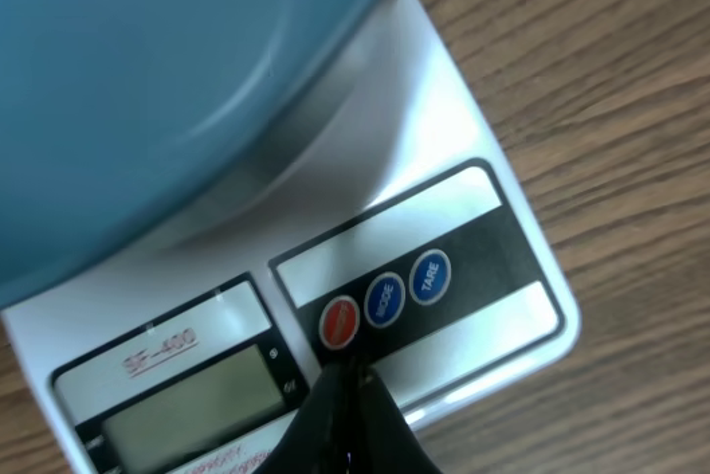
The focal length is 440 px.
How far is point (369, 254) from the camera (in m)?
0.123
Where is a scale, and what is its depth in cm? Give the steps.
Position in the image: (383, 259)
Edges: (39, 403), (505, 159)
Apparent span = sqrt((505 - 39)^2 + (403 - 159)^2) = 526 px
Physical span ≈ 15.2 cm
Depth = focal length * physical span / apparent span = 440 * 15.2 / 526 = 12.7 cm
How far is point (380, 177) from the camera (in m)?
0.123
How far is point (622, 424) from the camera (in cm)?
13.3
